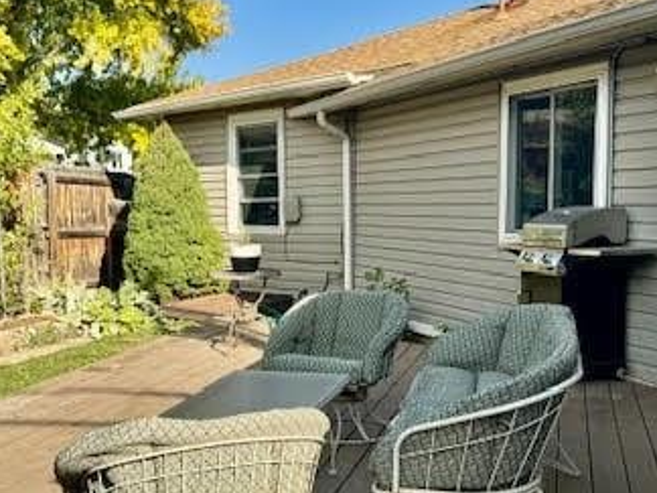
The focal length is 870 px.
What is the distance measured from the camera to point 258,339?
823 cm

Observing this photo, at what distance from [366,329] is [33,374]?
10.1 ft

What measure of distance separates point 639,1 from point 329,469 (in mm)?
3144

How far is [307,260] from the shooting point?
32.9 ft

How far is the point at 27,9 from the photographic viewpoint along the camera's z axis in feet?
56.5

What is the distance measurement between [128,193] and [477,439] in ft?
31.3

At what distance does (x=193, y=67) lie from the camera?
1861 cm

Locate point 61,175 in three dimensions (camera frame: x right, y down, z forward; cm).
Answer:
(-304, -81, 969)

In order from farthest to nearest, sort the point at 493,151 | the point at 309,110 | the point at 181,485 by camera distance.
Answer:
the point at 309,110 → the point at 493,151 → the point at 181,485

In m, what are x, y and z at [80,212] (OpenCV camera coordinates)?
(-2.92, -0.41, 10.02)

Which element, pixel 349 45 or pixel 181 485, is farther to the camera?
pixel 349 45

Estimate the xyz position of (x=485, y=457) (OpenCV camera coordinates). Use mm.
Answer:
(533, 726, 3038)

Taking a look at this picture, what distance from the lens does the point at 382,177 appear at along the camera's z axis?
29.7 feet

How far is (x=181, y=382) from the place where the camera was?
633 cm

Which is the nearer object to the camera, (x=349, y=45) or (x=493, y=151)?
(x=493, y=151)

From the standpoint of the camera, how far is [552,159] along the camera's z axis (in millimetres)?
6881

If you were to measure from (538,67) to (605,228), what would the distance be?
4.98 ft

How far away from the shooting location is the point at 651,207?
5.97 metres

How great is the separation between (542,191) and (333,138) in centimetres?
316

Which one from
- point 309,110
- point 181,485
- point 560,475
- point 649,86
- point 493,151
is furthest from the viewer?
point 309,110

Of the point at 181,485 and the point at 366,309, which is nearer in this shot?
the point at 181,485

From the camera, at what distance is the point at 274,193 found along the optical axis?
10.4m

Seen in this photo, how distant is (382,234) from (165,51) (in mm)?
9983
